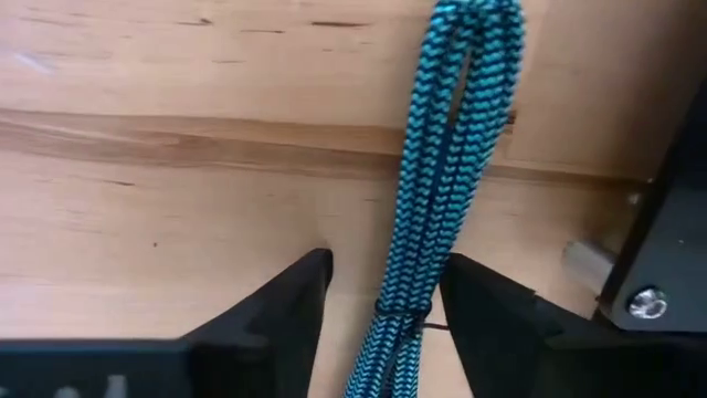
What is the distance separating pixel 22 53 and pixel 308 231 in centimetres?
7.8

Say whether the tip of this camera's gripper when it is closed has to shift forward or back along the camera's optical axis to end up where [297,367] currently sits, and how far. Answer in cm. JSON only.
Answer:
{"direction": "back", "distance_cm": 3.4}

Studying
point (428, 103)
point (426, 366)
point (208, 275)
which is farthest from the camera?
point (426, 366)

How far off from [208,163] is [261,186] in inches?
0.58

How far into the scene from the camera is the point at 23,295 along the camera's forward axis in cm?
10.0

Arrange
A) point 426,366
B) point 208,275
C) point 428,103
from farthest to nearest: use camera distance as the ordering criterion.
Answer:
point 426,366, point 208,275, point 428,103

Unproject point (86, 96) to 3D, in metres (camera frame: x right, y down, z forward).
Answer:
(-0.063, -0.025, 0.083)

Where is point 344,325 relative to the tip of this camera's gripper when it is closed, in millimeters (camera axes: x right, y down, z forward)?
(-13, 23, 10)

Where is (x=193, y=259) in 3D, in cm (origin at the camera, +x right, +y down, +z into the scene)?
(-4.6, 1.7, 10.3)

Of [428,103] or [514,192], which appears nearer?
[428,103]

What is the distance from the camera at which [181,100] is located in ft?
0.28

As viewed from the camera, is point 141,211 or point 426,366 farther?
point 426,366

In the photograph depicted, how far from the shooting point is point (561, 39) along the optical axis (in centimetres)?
9.2

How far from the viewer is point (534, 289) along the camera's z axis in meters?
0.12

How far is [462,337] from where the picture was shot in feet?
0.29

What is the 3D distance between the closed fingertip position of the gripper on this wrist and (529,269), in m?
0.05

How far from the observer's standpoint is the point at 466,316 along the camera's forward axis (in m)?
0.09

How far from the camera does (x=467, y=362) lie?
86 mm

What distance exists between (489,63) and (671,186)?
59 mm

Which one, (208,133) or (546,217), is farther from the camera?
(546,217)

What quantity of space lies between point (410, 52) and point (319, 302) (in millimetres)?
68

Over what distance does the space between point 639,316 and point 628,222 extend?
3.2 cm

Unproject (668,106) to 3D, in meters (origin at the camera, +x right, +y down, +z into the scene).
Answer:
(0.093, -0.028, 0.103)

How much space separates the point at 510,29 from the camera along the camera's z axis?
0.263ft

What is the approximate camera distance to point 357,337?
4.80 inches

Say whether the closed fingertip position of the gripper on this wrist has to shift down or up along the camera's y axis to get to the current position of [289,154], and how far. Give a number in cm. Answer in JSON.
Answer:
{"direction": "up", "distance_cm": 3.1}
